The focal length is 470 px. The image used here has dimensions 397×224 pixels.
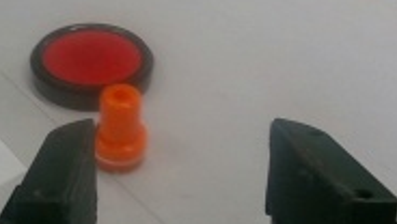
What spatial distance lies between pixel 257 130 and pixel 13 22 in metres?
0.175

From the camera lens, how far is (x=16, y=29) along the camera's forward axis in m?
0.296

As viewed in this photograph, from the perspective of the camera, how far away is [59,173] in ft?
0.259

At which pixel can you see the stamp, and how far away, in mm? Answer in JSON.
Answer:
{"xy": [121, 128], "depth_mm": 202}

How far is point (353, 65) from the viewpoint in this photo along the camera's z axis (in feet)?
1.017

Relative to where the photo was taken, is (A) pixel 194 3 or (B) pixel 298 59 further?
(A) pixel 194 3

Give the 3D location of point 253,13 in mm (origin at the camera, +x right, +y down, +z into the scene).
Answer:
(38, -70, 348)

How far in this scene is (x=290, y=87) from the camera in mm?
284

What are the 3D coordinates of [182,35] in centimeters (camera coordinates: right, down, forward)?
(-1.2, -5.1, 31.4)

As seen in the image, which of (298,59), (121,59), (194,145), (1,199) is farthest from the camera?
(298,59)

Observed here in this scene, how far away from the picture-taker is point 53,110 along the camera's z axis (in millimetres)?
241

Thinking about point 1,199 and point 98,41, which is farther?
point 98,41

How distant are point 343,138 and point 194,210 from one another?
0.096 meters

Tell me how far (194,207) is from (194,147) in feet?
0.122

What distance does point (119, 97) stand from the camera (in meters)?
0.204

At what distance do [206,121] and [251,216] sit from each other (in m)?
0.063

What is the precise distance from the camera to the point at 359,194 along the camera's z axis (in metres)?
0.075

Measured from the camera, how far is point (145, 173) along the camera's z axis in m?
0.217
